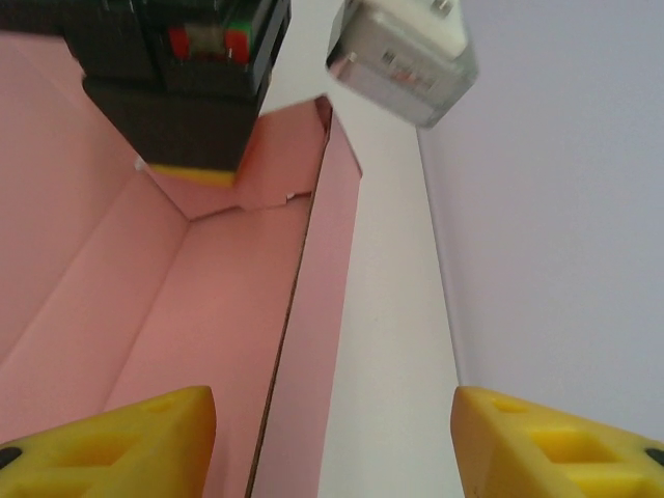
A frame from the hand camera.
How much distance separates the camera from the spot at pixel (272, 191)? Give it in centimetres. 19.9 cm.
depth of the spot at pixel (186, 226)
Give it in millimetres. 214 mm.
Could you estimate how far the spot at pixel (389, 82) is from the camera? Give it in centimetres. 12.9 cm.
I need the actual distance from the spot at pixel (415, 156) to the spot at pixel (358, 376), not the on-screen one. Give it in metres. 0.368 m.
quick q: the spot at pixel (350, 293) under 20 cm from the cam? No.
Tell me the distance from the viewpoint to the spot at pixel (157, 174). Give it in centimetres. 19.2 cm.
